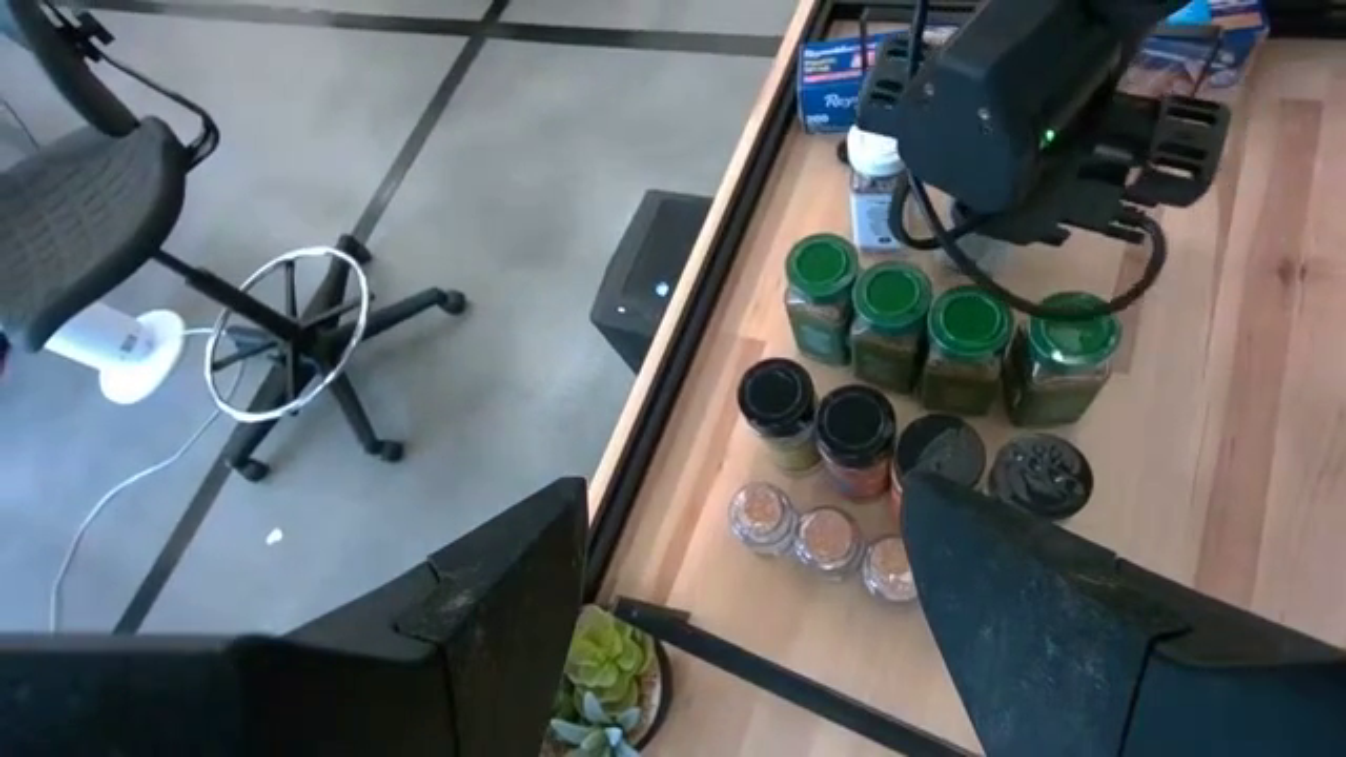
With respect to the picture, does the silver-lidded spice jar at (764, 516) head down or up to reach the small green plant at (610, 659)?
Down.
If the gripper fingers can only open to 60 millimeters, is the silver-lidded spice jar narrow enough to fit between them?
Yes.
